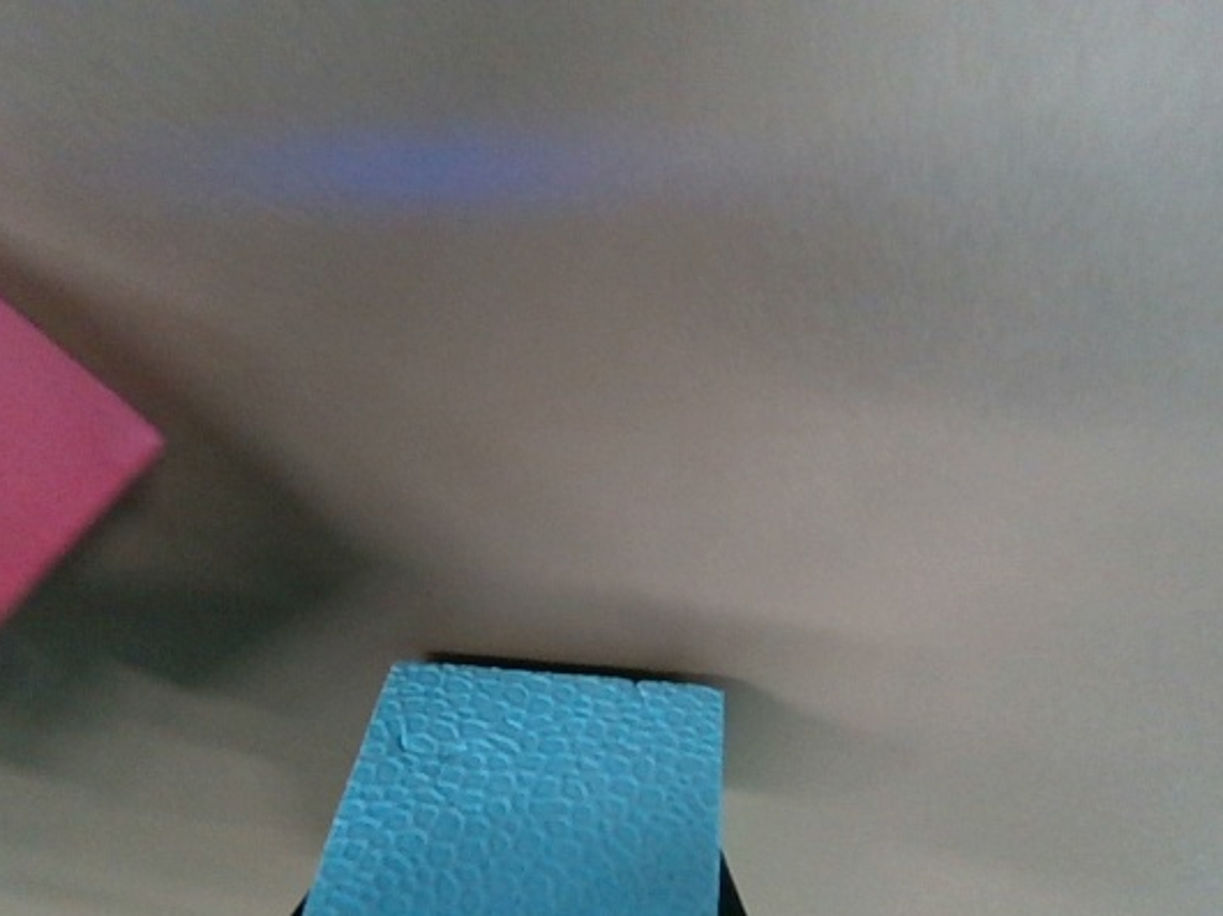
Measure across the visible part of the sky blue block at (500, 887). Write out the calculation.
Actual span ≈ 5.6 cm
Opposite edges: (314, 884), (715, 892)
Span in the image = √((715 − 314)² + (892 − 884)²) = 401 px
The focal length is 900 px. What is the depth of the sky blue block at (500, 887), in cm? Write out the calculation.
Depth = focal length × actual span ÷ span in the image = 900 × 5.6 ÷ 401 = 12.6 cm
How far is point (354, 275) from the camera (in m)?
0.121
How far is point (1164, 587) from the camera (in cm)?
13.6
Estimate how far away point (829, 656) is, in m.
0.152
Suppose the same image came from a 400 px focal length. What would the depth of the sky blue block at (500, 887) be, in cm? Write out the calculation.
Depth = focal length × actual span ÷ span in the image = 400 × 5.6 ÷ 401 = 5.6 cm
